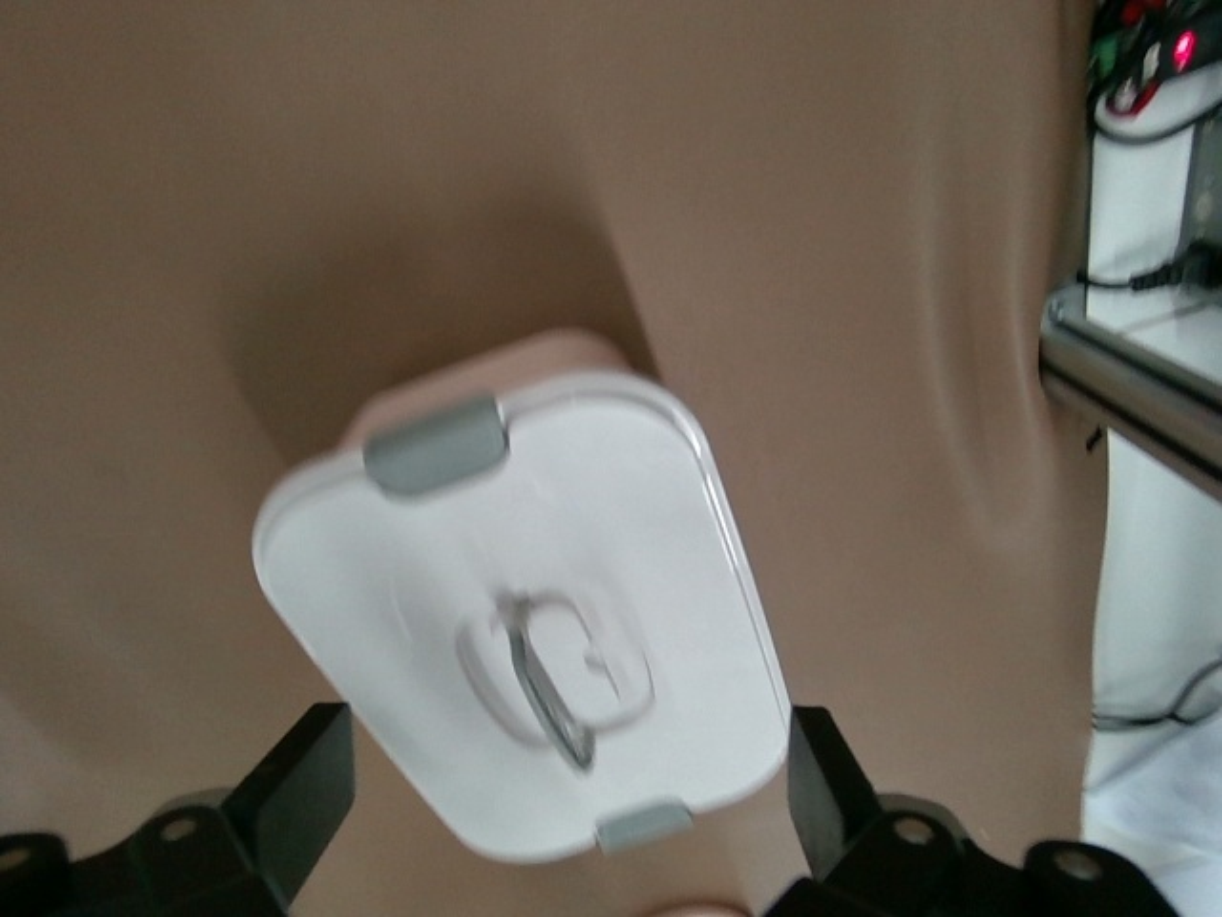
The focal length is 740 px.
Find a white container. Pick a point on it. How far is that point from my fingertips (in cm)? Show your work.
Where the fingertips would meet: at (570, 746), depth: about 16.4 cm
White container: at (510, 574), depth: about 38.5 cm
Ahead = object depth - fingertip depth = 38.5 - 16.4 = 22.1 cm
Right of the fingertips: about -4.5 cm
Down from the fingertips: about -0.6 cm
Distance = sqrt(ahead^2 + right^2 + down^2) = sqrt(22.1^2 + (-4.5)^2 + (-0.6)^2) = 22.6 cm
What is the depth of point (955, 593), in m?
0.643
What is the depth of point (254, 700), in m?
0.607
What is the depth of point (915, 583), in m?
0.630
